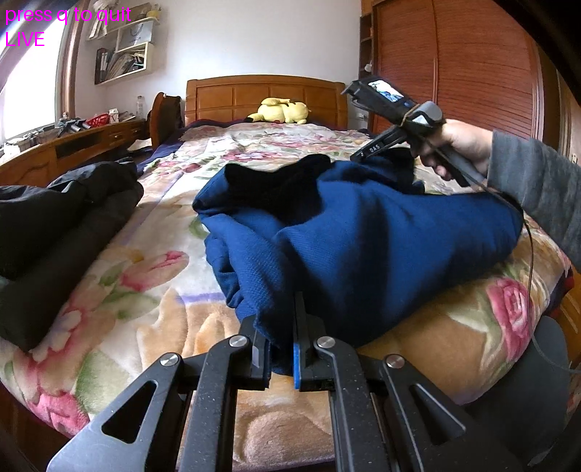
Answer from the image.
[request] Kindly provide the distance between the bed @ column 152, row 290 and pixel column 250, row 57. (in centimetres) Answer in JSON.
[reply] {"answer_cm": 205.2}
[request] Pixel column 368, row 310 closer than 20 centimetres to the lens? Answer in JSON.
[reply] {"answer": true}
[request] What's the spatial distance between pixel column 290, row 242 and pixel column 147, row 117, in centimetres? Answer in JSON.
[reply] {"answer_cm": 200.7}
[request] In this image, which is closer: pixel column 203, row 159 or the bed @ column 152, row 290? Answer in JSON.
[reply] {"answer": "bed @ column 152, row 290"}
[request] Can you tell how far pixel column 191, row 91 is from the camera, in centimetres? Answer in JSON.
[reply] {"answer_cm": 142.2}
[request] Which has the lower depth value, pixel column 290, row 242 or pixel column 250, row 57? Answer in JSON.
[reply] {"answer": "pixel column 290, row 242"}
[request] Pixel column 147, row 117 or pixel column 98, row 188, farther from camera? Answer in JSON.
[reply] {"answer": "pixel column 147, row 117"}
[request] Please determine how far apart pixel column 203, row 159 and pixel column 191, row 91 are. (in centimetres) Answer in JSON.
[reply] {"answer_cm": 133.2}
